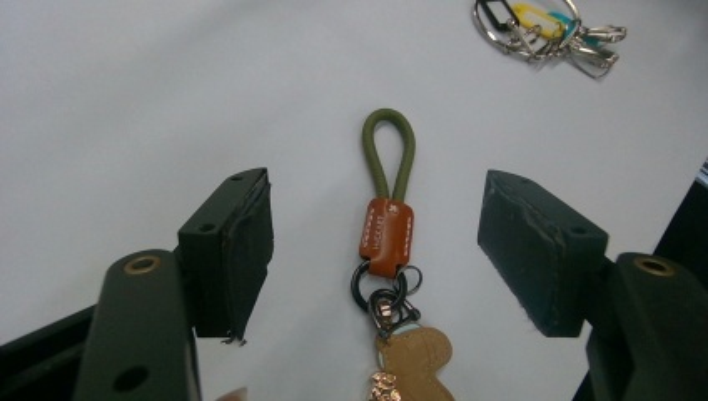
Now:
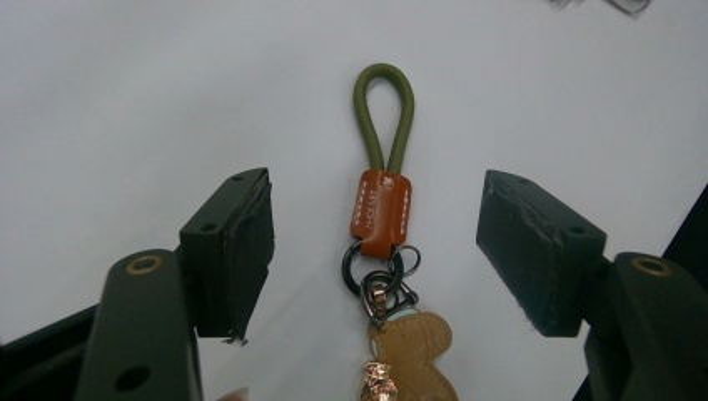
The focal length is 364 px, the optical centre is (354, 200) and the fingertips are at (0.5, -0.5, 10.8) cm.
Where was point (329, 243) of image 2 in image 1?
[339, 262]
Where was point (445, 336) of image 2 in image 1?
[445, 350]
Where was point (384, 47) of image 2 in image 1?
[389, 97]
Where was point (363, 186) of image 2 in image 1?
[370, 212]
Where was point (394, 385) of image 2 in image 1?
[400, 395]
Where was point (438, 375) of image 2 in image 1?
[440, 386]
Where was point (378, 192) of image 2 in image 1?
[384, 218]
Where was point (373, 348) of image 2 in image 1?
[379, 360]
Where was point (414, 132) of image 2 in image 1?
[416, 167]
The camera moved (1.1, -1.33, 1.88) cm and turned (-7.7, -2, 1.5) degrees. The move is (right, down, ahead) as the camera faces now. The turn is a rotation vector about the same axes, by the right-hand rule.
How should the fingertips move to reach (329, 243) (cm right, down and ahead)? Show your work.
Match in image 1: (339, 262)
Lens distortion: small
Corrected for the turn = (339, 262) rotated by (7.7, 2, -1.5) degrees = (353, 213)
Disparity in y = 213 - 243 = -30 px
Pixels from centre = 213 - 200 = 13 px
Depth = (focal length * move down - pixels from centre * move ahead) / disparity = (364 * (-1.33) - 13 * 1.88) / (-30) = (-484.12 - 24.44) / (-30) = -508.56 / (-30) = 17.0 cm
Right of the camera = (x - centre x) * depth / focal length = (329 - 354) * 17.0 / 364 = -1.2 cm
Down from the camera = (y - centre y) * depth / focal length = (243 - 200) * 17.0 / 364 = 2.0 cm
Offset = (right, down, depth) - fingertips = (-1.2, 2.0, 17.0) - (0.5, -0.5, 10.8) = (-1.7, 2.5, 6.2) cm
Would closing now pinch that exact spot? no
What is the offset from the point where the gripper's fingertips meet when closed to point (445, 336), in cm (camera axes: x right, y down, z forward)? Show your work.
Match in image 1: (445, 350)
Lens distortion: small
Corrected for the turn = (445, 350) rotated by (7.7, 2, -1.5) degrees = (457, 294)
Disparity in y = 294 - 336 = -42 px
Pixels from centre = 294 - 200 = 94 px
Depth = (focal length * move down - pixels from centre * move ahead) / disparity = (364 * (-1.33) - 94 * 1.88) / (-42) = (-484.12 - 176.72) / (-42) = -660.84 / (-42) = 15.7 cm
Right of the camera = (x - centre x) * depth / focal length = (445 - 354) * 15.7 / 364 = 3.9 cm
Down from the camera = (y - centre y) * depth / focal length = (336 - 200) * 15.7 / 364 = 5.9 cm
Offset = (right, down, depth) - fingertips = (3.9, 5.9, 15.7) - (0.5, -0.5, 10.8) = (3.4, 6.4, 4.9) cm
Would closing now pinch that exact spot? no
